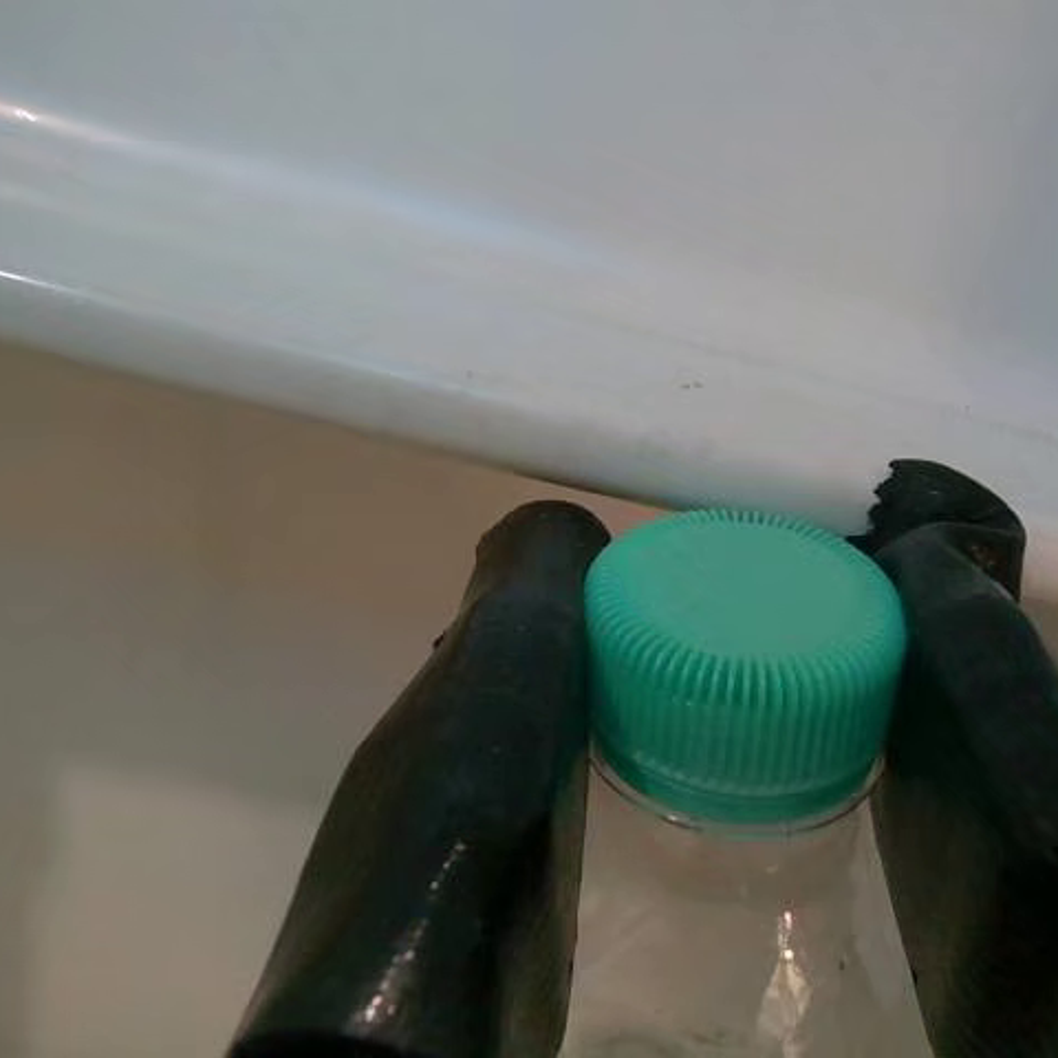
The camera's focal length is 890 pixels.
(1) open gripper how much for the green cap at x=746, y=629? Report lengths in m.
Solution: The physical width of the green cap at x=746, y=629 comes out to 0.026 meters.
